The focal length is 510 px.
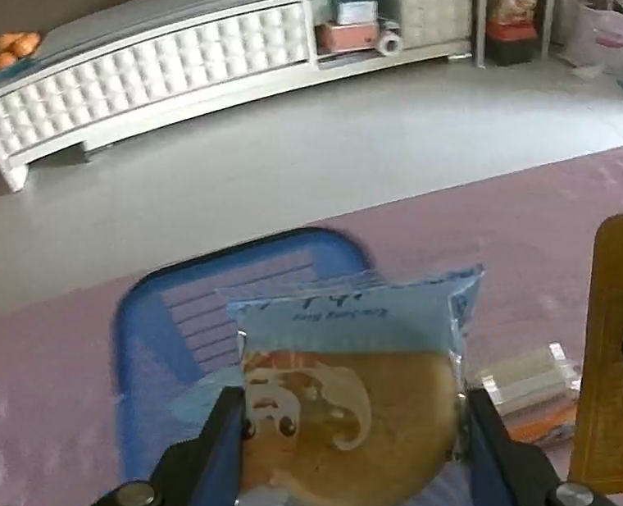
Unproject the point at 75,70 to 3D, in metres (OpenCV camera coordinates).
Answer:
(-0.731, -0.556, 1.353)

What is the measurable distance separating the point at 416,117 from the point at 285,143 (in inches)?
16.01

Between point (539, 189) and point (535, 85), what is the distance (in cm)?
123.4

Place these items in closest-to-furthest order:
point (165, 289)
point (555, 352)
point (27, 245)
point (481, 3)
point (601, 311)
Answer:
point (601, 311) < point (165, 289) < point (555, 352) < point (27, 245) < point (481, 3)

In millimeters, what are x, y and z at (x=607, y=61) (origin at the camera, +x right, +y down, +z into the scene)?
(1081, -723, 1528)

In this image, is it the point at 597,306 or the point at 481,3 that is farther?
the point at 481,3

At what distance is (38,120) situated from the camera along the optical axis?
141.3cm

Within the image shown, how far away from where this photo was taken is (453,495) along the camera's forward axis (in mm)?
104

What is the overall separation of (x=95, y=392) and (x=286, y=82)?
1.35m

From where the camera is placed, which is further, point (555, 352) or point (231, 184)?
point (231, 184)

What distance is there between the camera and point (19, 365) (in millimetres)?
464

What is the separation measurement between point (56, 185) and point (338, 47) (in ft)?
3.41

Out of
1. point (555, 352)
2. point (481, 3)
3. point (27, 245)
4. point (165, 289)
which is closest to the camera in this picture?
point (165, 289)

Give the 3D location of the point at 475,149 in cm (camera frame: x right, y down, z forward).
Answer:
(45.7, -29.4, 134.6)

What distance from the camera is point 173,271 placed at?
353 mm

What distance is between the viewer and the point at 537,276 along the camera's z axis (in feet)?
1.50

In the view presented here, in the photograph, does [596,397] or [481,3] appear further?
[481,3]

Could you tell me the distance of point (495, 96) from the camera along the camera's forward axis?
152.9 centimetres

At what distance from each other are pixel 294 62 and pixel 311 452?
159.9cm

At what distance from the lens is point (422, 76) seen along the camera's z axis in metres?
1.65

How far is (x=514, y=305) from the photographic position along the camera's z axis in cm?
43.9

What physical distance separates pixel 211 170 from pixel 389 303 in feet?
4.47

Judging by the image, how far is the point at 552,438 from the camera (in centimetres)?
34.2
